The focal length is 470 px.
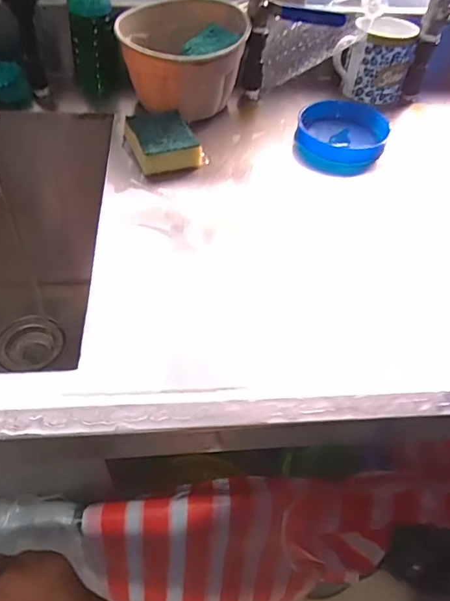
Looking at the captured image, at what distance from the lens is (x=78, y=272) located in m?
0.933

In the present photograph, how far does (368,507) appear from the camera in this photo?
61.0 centimetres

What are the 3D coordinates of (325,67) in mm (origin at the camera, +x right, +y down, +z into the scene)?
(161, -374, 754)

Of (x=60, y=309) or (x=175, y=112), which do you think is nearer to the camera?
(x=175, y=112)

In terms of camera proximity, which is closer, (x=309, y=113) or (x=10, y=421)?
(x=10, y=421)

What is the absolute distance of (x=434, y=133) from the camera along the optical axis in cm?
77.2

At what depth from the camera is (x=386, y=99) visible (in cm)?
72.6

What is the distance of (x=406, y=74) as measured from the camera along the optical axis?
69.3cm

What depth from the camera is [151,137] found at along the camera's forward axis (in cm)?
57.5

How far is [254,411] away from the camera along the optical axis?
372mm

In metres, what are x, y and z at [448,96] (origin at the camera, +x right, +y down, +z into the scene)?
(0.363, -0.332, 0.772)

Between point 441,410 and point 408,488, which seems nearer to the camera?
point 441,410

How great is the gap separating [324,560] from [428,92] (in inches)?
27.55

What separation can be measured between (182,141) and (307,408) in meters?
0.359

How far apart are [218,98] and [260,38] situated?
103 millimetres

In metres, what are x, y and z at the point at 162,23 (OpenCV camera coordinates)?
(-0.094, -0.416, 0.696)

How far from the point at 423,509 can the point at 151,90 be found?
0.635m

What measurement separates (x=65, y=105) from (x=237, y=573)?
0.738 meters

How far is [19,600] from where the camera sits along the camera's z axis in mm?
425

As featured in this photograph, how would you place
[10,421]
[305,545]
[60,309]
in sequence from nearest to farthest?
[10,421], [305,545], [60,309]

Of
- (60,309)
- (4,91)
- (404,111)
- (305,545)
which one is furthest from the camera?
(60,309)

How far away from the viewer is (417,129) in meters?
0.759

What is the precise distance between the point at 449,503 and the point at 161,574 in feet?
1.252
